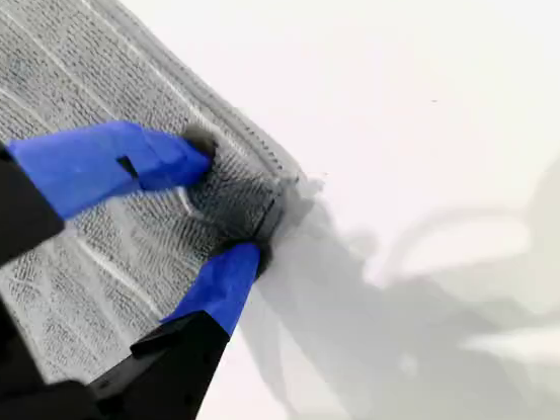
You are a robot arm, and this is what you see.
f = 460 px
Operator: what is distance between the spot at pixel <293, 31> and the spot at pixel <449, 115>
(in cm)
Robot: 4.8
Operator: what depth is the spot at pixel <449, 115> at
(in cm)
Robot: 11.3
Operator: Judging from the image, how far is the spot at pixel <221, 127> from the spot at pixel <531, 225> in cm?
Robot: 9.2
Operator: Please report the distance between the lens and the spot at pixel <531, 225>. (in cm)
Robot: 11.2
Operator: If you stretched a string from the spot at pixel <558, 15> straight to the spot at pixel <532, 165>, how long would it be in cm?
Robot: 3.3
